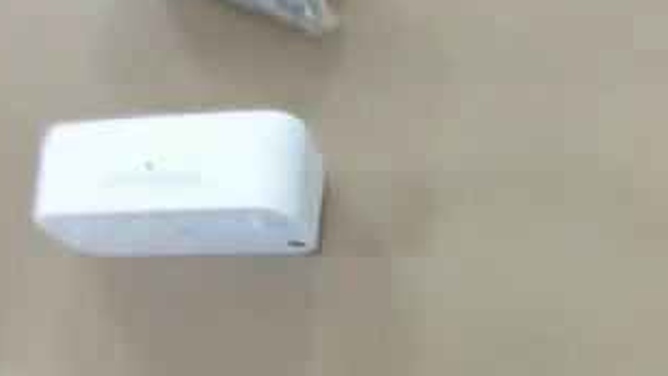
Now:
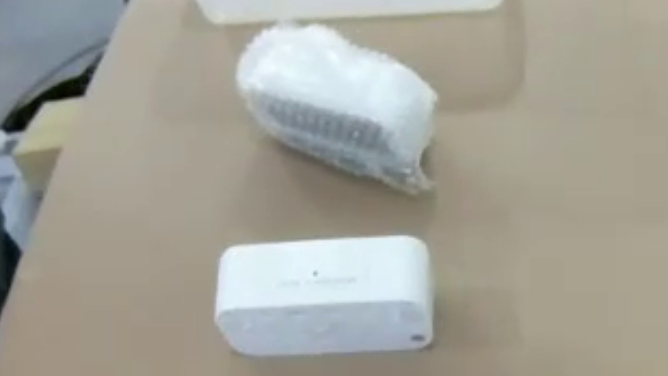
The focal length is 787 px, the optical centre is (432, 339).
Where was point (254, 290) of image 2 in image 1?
[76, 189]
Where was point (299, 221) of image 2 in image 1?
[169, 71]
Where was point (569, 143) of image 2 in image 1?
out of view
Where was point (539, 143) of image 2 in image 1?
out of view
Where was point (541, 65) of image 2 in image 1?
out of view
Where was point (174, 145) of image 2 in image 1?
out of view
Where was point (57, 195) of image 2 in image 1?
out of view
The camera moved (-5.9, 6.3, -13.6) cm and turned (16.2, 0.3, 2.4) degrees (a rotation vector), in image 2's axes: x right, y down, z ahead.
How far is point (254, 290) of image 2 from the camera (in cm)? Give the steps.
Match in image 1: (76, 189)
Lens distortion: too large to triangulate
Estimated depth ≈ 47.1 cm
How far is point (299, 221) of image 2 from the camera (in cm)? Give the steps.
Match in image 1: (169, 71)
Lens distortion: too large to triangulate
Estimated depth ≈ 58.5 cm
